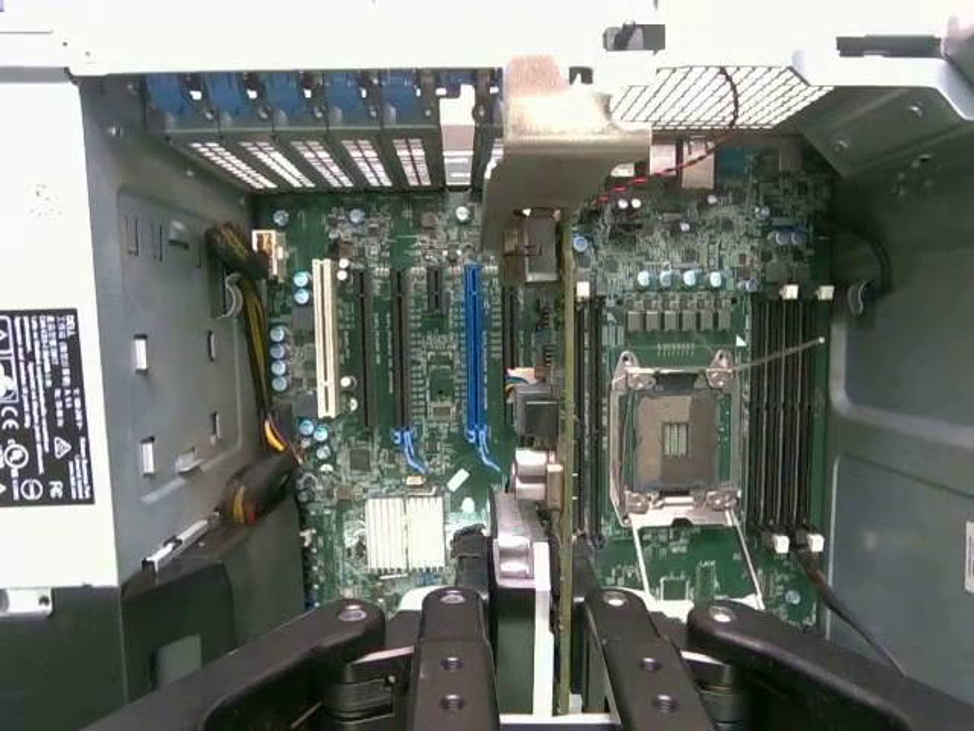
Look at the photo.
Would the right arm have the shorter reach to the CPU socket, if arms stood at the photo's left and right edges?
Answer: yes
Poking the CPU socket so it moves away from the image's vertical centre line: left or right side?
Answer: left
